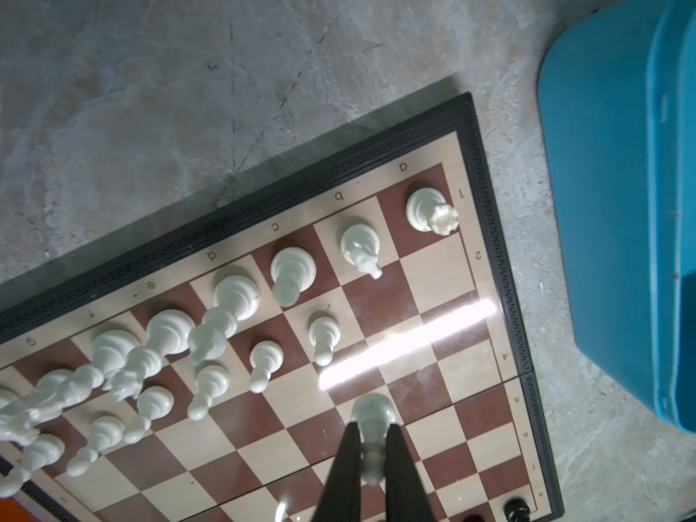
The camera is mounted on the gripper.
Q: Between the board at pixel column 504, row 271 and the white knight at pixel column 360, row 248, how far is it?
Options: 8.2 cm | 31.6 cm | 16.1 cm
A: 8.2 cm
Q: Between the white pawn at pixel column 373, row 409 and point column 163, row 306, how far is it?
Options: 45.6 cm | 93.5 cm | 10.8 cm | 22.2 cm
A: 10.8 cm
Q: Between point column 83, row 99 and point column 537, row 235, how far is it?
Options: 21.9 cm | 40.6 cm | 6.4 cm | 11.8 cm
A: 21.9 cm
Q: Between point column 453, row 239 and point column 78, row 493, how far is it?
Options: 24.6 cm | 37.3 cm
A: 24.6 cm
